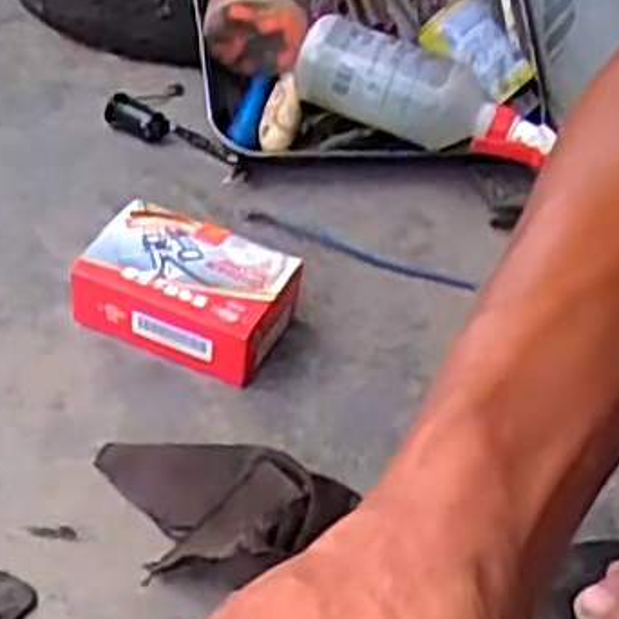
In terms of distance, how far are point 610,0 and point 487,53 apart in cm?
9.9

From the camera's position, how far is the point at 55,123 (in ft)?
2.976

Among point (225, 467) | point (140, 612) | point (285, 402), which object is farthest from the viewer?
point (285, 402)

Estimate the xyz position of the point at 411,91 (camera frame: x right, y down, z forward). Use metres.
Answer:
(0.076, -0.165, 0.854)

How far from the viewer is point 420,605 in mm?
253

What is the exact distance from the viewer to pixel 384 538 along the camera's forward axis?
0.272 m

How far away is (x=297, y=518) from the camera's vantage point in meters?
0.579

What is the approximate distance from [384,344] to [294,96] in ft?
0.807

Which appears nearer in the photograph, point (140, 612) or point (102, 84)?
point (140, 612)

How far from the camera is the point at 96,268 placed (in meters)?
0.695

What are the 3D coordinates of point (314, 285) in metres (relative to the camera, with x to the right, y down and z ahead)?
(0.003, -0.017, 0.790)

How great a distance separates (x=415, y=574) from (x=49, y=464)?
410 millimetres

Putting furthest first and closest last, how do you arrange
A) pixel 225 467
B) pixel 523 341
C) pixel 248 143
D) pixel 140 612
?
1. pixel 248 143
2. pixel 225 467
3. pixel 140 612
4. pixel 523 341

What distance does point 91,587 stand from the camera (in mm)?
568

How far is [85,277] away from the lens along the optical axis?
0.695 meters

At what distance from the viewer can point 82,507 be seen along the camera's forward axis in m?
0.610

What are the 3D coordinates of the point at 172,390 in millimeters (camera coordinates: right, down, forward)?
(-86, 51, 696)

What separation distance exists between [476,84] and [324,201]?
0.473 ft

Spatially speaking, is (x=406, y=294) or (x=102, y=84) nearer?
(x=406, y=294)

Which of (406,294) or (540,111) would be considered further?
(540,111)

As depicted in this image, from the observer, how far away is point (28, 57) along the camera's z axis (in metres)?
0.997

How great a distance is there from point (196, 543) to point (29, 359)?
18.1 cm

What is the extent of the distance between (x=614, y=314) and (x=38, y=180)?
596 millimetres
